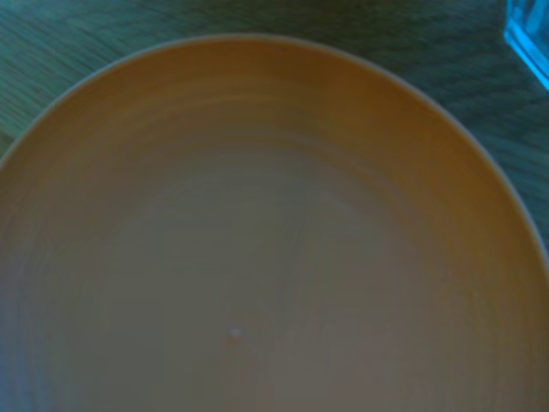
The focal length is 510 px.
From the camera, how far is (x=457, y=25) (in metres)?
0.175

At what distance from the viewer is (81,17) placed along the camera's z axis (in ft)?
0.689

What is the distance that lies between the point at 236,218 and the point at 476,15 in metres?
0.106

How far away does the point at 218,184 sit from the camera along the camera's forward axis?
179 mm

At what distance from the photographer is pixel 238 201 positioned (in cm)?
17.7

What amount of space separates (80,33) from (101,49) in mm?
13

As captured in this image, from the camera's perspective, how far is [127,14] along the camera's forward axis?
0.672ft

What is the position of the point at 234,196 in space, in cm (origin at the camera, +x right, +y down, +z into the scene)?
(-1.6, -0.4, 17.8)

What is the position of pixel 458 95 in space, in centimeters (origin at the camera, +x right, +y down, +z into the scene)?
(5.9, -3.8, 17.2)

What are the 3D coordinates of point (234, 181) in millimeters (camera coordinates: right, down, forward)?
(-16, -10, 178)

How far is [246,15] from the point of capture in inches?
7.65

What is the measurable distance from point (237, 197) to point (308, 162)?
2.7cm

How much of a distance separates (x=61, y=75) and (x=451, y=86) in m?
0.150

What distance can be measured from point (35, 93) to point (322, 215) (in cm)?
12.9

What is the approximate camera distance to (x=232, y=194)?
0.178 metres

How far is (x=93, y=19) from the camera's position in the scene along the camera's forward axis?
20.8 centimetres

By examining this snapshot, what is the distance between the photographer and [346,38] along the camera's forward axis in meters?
0.184
